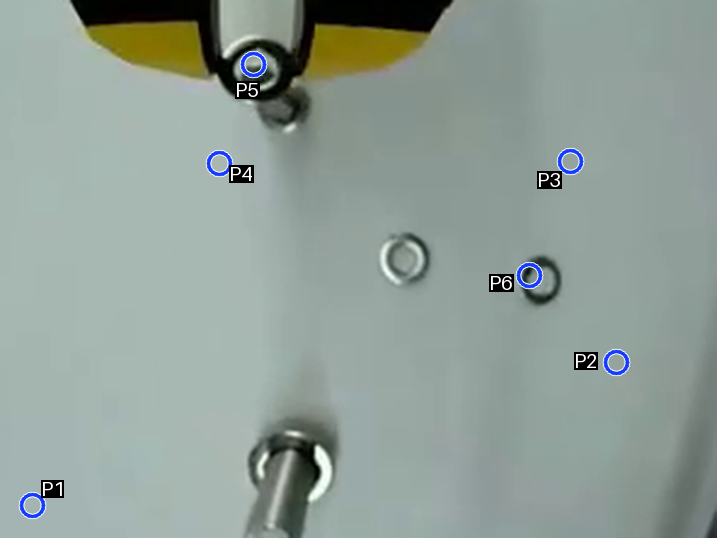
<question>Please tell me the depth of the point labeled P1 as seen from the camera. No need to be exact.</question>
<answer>0.22 m</answer>
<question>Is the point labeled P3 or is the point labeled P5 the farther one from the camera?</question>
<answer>the point labeled P3</answer>
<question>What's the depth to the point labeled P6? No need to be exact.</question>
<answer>0.20 m</answer>
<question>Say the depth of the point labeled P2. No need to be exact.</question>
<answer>0.21 m</answer>
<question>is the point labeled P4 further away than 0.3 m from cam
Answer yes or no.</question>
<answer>no</answer>
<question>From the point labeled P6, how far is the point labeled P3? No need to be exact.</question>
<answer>0.05 m</answer>
